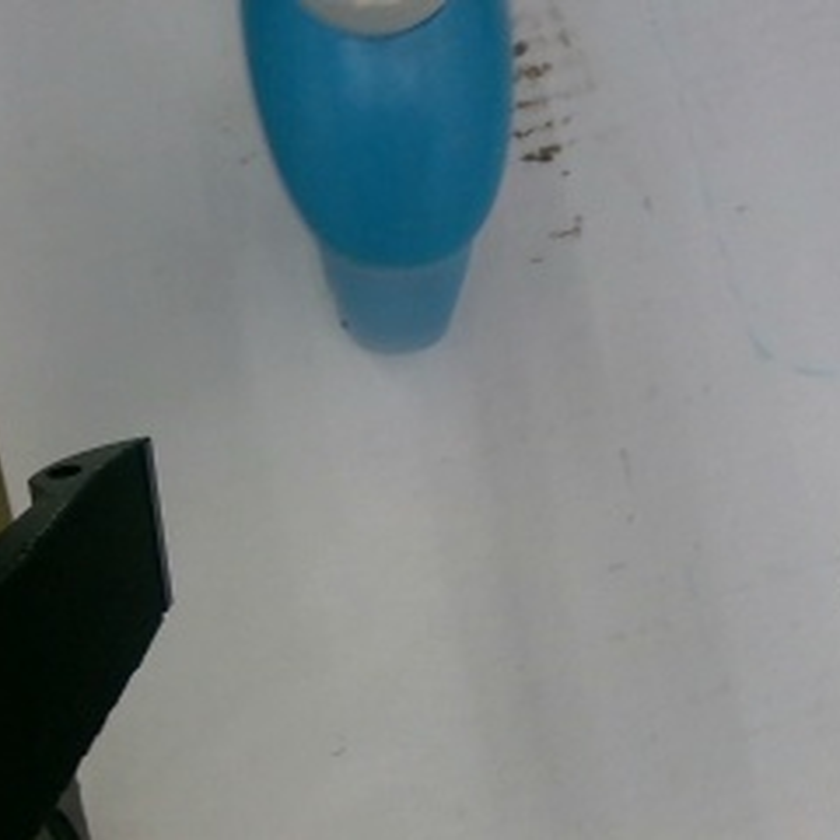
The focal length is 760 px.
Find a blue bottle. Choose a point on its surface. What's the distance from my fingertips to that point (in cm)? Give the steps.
Where the fingertips would meet: pixel (485, 477), depth ≈ 11.2 cm
Blue bottle: pixel (379, 71), depth ≈ 13.2 cm
Forward = object depth - fingertip depth = 13.2 - 11.2 = 2.0 cm
Right of the fingertips ≈ -1.7 cm
Down from the fingertips ≈ -6.9 cm
Total distance = √(forward² + right² + down²) = √(2.0² + (-1.7)² + (-6.9)²) = 7.4 cm
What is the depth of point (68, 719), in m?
0.076
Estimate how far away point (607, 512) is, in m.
0.296
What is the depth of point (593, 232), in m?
0.303
